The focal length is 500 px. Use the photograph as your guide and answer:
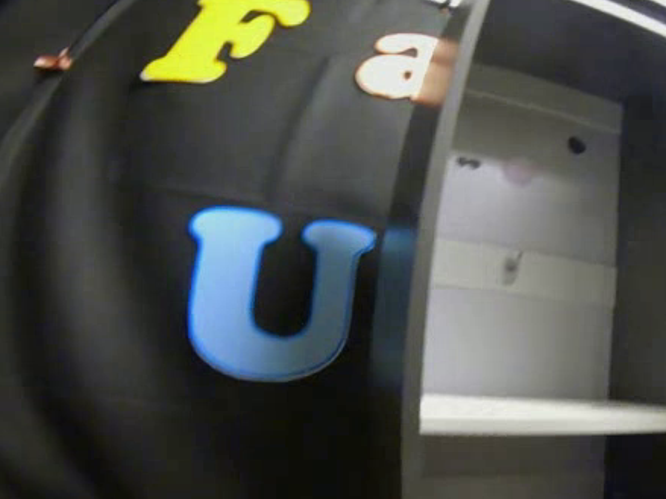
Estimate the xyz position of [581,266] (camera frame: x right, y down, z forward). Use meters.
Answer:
(0.361, 0.021, 0.644)

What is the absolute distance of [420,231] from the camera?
14.67 inches

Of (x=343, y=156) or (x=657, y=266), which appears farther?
(x=343, y=156)

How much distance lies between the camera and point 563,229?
65.9cm

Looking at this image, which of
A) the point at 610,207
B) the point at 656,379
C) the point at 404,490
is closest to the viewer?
the point at 404,490

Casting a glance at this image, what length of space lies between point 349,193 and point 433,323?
0.33 meters

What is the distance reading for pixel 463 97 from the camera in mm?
720

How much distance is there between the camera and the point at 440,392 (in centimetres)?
60.4

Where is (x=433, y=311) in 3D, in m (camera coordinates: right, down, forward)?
(0.134, 0.094, 0.632)

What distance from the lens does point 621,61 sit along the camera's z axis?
603 mm

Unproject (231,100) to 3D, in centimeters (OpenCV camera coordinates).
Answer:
(-22.3, -31.6, 88.5)

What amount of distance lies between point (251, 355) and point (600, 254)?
57.0 cm

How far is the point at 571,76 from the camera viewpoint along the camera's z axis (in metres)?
0.69

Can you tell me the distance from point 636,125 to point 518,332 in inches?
17.41

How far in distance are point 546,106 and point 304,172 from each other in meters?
0.42

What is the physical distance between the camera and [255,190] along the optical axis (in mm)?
837

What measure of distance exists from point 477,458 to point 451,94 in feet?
1.64

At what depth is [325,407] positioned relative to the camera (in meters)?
0.73

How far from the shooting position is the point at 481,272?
2.115ft

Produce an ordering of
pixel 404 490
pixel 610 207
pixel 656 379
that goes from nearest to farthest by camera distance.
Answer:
pixel 404 490 → pixel 656 379 → pixel 610 207

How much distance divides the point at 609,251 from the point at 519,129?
262 millimetres

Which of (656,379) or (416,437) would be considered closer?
(416,437)
